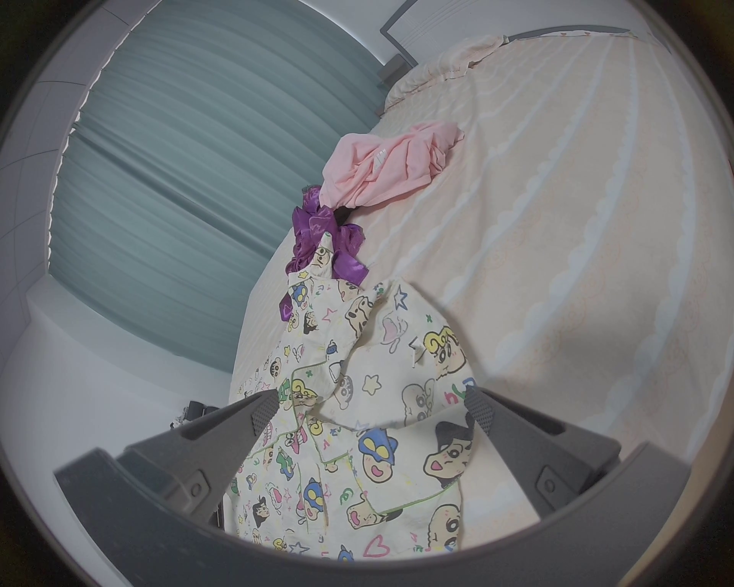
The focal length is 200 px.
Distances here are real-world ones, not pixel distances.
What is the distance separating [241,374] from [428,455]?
2.355 ft

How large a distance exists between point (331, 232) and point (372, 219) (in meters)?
0.089

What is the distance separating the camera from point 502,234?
6.10 inches

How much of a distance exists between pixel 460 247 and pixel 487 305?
0.238 feet

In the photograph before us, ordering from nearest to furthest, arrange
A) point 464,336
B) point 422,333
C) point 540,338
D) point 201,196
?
point 540,338 < point 464,336 < point 422,333 < point 201,196

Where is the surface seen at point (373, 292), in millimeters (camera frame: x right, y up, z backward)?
(7, 2, -209)

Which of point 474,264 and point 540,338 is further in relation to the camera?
point 474,264

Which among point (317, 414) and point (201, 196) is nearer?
point (317, 414)

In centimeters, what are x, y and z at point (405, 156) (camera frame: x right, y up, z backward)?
(6.2, 21.7, -27.2)

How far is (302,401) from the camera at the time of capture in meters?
0.217

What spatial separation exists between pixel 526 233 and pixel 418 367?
5.88 inches

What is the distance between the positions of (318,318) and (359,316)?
9.5cm

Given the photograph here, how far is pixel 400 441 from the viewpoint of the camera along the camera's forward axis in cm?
11.3

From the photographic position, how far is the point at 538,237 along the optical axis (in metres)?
0.127

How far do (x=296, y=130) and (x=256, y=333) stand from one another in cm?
134.0

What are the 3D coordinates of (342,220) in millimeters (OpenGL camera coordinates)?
(-59, 178, -462)

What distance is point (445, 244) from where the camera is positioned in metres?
0.204

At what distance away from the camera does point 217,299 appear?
151.1 centimetres

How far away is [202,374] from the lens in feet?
5.461

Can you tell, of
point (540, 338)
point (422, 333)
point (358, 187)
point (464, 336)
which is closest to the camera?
point (540, 338)

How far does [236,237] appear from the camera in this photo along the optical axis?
131.5 cm

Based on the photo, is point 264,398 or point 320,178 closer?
point 264,398

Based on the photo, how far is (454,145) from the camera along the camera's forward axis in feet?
0.900
